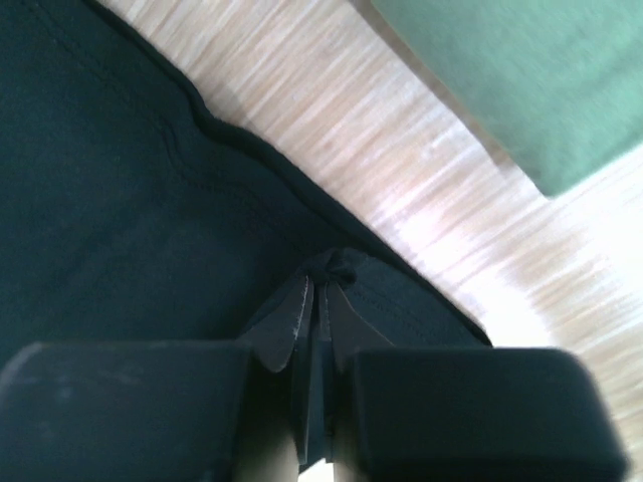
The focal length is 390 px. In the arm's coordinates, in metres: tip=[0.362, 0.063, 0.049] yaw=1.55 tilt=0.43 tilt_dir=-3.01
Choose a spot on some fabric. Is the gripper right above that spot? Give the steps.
Fabric: pixel (155, 221)
Going straight down, the gripper lands at: (320, 257)
Gap right in the image ≈ -0.072 m
Gap up in the image ≈ 0.014 m
Image right, in the arm's axes = (cos(yaw), sin(yaw)) = (cos(1.55), sin(1.55)) = (0.021, 1.000)
Image up, in the arm's axes = (-sin(yaw), cos(yaw)) = (-1.000, 0.021)
Move = gap right * image right + gap up * image up = -0.072 * (0.021, 1.000) + 0.014 * (-1.000, 0.021) = (-0.016, -0.072) m
Target = tip + move = (0.362, 0.063) + (-0.016, -0.072) = (0.346, -0.009) m
Length of the move = sqrt((-0.016)^2 + (-0.072)^2) = 0.074 m
Lined up (within 0.02 m)? 0.074 >= 0.02, so no
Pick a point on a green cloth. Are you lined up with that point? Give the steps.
Green cloth: pixel (546, 70)
Going straight down, the gripper lands at: (320, 257)
Gap right in the image ≈ 0.066 m
Gap up in the image ≈ 0.077 m
Image right, in the arm's axes = (cos(yaw), sin(yaw)) = (cos(1.55), sin(1.55)) = (0.021, 1.000)
Image up, in the arm's axes = (-sin(yaw), cos(yaw)) = (-1.000, 0.021)
Move = gap right * image right + gap up * image up = 0.066 * (0.021, 1.000) + 0.077 * (-1.000, 0.021) = (-0.076, 0.068) m
Target = tip + move = (0.362, 0.063) + (-0.076, 0.068) = (0.286, 0.131) m
Length of the move = sqrt((-0.076)^2 + 0.068^2) = 0.102 m
Lined up (within 0.02 m)? 0.102 >= 0.02, so no
